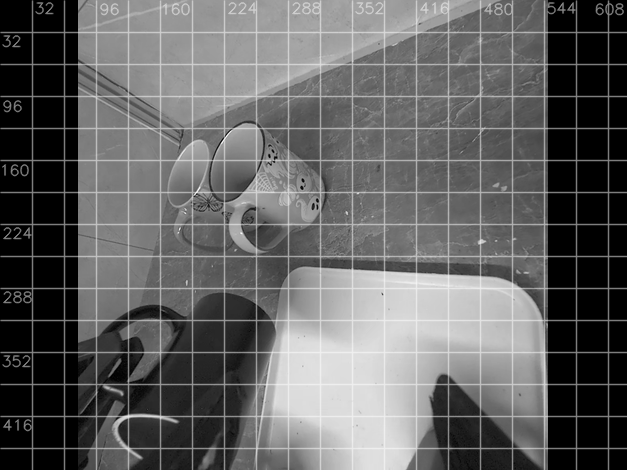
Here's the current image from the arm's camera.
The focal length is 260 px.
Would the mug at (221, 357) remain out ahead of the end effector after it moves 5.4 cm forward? Yes
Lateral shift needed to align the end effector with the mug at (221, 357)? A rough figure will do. 8 cm to the left
